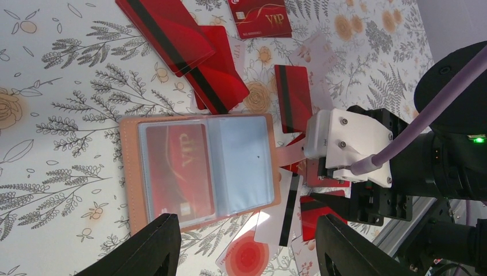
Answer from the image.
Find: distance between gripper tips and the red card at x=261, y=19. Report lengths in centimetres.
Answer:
roughly 27.0cm
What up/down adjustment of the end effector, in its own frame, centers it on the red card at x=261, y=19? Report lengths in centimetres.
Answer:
up 7.4cm
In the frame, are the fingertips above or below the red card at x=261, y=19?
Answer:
below
